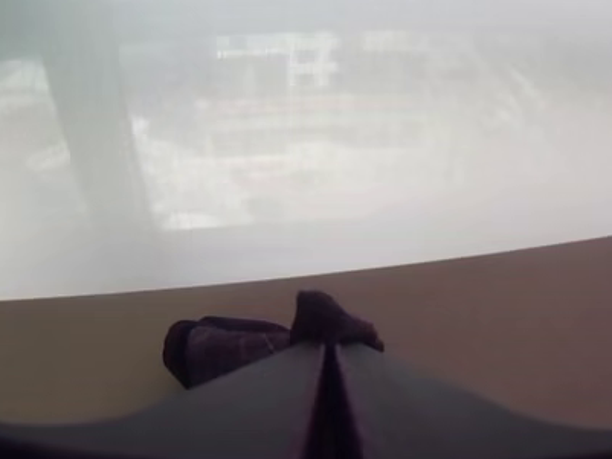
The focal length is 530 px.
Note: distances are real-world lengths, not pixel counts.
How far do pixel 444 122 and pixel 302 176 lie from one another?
209 mm

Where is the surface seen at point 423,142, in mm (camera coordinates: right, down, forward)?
(163, -121, 711)

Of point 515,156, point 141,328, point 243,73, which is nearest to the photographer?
point 141,328

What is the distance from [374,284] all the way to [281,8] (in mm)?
318

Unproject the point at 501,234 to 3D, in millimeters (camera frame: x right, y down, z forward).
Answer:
(331, 9, 852)

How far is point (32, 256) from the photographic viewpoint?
29.29 inches

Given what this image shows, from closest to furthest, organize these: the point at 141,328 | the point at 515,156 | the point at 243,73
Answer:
the point at 141,328 < the point at 243,73 < the point at 515,156

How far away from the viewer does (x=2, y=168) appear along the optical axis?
62.4 cm

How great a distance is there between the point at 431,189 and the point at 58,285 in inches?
24.19

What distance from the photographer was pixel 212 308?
0.498 metres

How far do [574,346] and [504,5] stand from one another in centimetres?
41.2

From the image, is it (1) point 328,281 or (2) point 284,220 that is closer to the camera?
(1) point 328,281

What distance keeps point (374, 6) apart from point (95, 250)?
20.88 inches

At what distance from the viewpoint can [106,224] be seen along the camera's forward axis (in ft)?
2.391

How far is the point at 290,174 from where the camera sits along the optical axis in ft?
2.361

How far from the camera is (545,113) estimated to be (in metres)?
0.701

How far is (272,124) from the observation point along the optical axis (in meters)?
0.658

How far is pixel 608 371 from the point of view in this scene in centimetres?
44.8

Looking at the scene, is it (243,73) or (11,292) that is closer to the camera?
(243,73)

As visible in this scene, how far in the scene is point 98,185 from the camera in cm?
67.8

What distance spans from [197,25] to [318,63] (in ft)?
0.495

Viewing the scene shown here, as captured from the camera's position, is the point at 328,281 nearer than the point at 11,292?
Yes

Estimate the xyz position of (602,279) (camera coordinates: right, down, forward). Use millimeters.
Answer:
(334, 59, 528)
